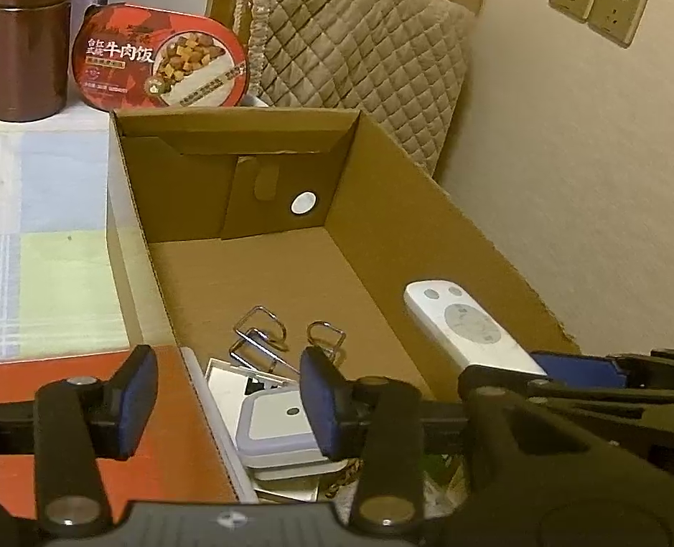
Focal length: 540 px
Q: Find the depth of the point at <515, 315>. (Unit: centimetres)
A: 33.2 centimetres, roughly.
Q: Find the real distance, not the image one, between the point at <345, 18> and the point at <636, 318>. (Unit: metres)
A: Looks like 0.623 metres.
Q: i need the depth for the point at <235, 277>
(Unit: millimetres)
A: Looks like 439 millimetres.
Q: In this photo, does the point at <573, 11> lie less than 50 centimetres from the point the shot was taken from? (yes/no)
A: no
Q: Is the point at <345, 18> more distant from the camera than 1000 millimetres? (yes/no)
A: no
